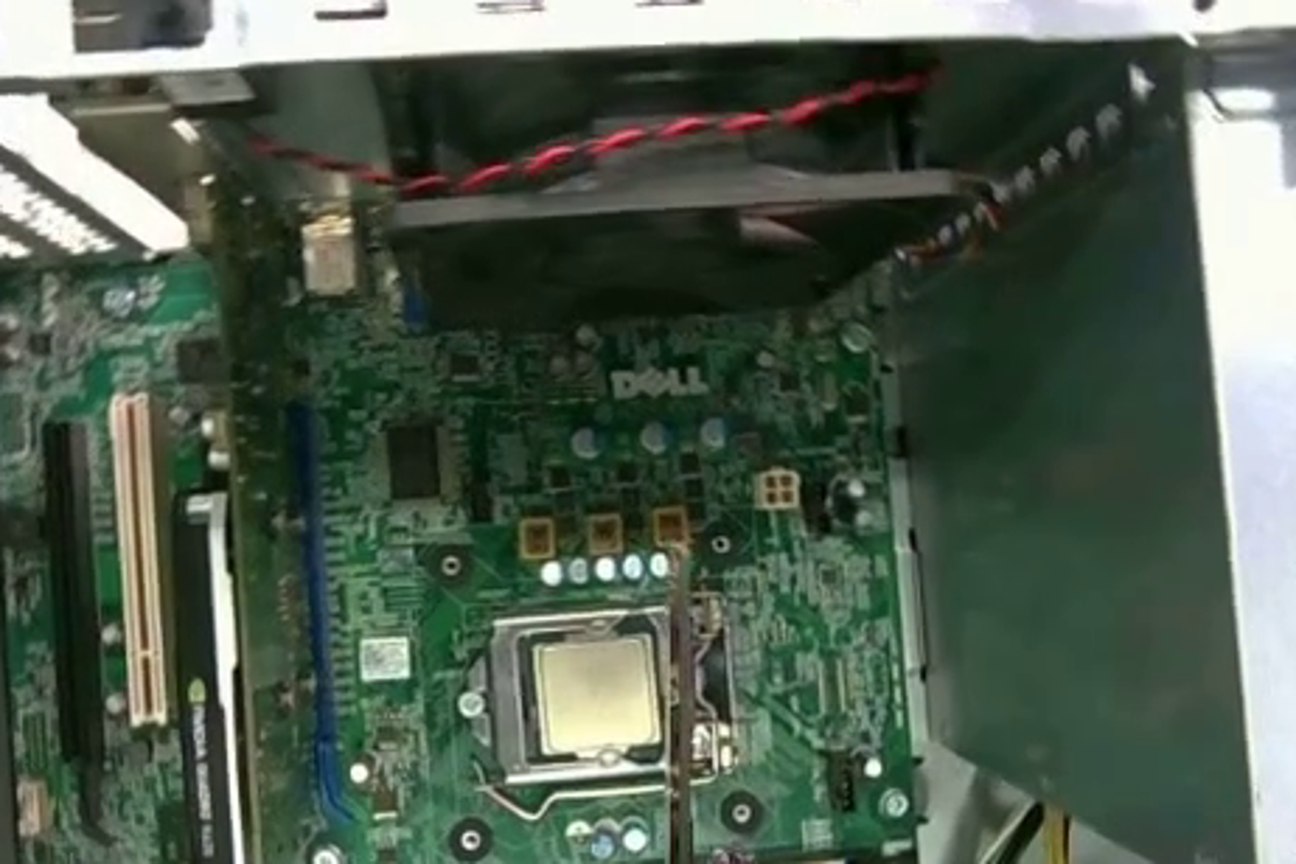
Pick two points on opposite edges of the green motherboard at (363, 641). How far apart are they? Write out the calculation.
True size ≈ 24.5 cm
Endpoints: (8, 656), (899, 619)
Size in the image = √((899 - 8)² + (656 - 619)²) = 892 px
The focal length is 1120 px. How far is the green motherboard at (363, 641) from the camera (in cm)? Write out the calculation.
Distance = focal length · true size / size in the image = 1120 · 24.5 / 892 = 30.8 cm
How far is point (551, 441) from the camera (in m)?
0.31
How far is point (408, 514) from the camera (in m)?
0.31
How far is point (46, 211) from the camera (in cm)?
25.5
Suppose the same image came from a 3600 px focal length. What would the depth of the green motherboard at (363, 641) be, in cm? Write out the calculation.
Distance = focal length · true size / size in the image = 3600 · 24.5 / 892 = 98.9 cm
